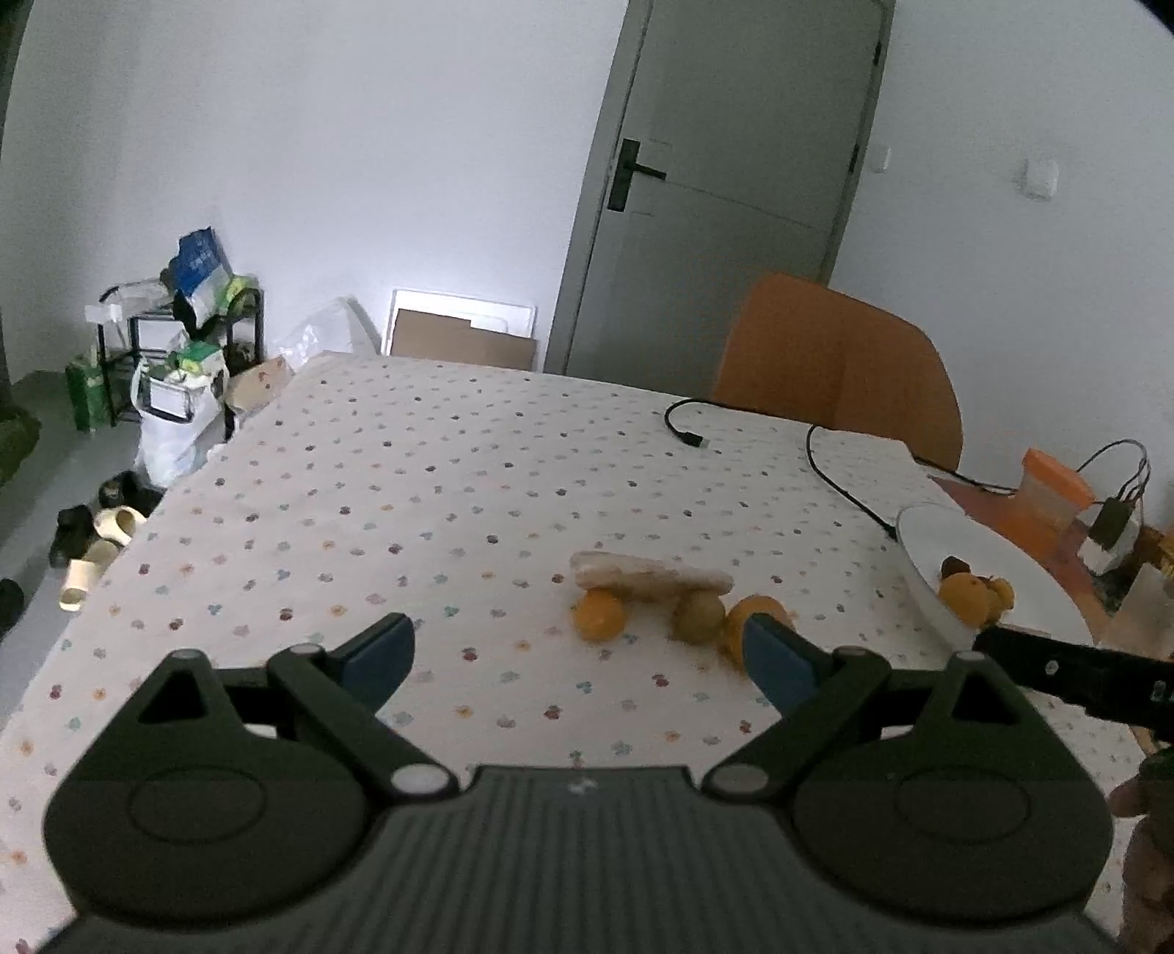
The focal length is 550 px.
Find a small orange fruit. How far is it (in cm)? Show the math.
Pixel: (601, 617)
Edge pixels: (573, 616), (626, 616)
Size in pixels = 626 − 573 = 53 px
Real size ≈ 2.5 cm
Depth = focal length × real size ÷ size in pixels = 550 × 2.5 ÷ 53 = 25.9 cm
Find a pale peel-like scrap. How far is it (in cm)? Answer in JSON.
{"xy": [633, 577], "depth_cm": 25.5}
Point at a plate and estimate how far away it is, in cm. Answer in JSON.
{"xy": [931, 531], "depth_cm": 38.3}
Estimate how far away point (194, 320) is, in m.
1.325
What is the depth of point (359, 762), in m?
0.062
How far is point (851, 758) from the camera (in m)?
0.059
